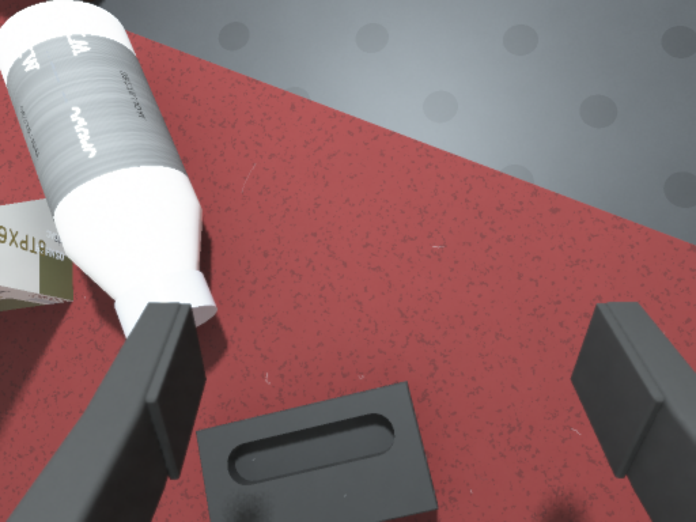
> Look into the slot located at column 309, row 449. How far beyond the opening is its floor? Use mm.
around 8 millimeters
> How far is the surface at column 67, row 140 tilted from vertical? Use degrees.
around 86 deg
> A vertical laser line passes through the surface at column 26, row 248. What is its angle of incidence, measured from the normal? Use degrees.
around 90 deg
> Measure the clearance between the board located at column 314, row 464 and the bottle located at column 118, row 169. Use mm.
around 33 millimeters
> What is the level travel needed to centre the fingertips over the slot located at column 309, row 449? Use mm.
around 43 millimeters
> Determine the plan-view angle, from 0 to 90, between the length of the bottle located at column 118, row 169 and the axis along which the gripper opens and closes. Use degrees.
around 64 deg
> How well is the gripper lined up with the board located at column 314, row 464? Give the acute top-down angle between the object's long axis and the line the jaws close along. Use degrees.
around 13 deg
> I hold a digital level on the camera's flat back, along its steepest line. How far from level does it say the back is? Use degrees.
around 13 deg
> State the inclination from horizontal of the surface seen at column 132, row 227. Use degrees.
around 30 deg
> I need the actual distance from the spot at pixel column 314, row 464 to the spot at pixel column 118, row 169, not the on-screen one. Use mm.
around 116 millimeters
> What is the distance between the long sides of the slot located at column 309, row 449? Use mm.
around 13 millimeters
